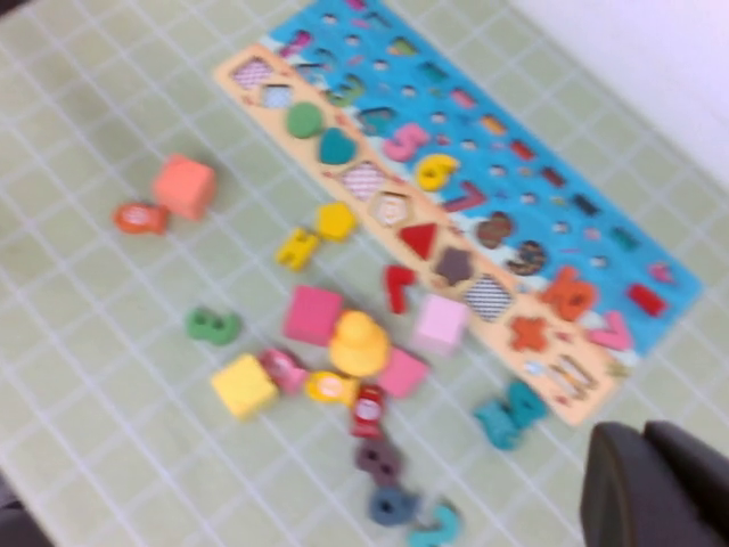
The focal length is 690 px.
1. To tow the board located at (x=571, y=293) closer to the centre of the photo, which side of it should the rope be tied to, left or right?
left
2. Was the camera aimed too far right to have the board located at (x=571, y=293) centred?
no
